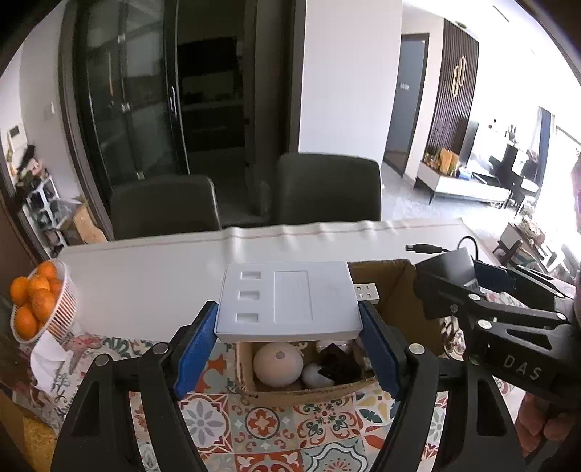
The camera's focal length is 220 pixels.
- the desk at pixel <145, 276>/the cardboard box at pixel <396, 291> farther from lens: The desk.
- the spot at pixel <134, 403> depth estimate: 0.8 feet.
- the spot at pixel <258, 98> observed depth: 3.9 feet.
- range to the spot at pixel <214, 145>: 9.3 feet.
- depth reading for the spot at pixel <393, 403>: 0.9 feet.
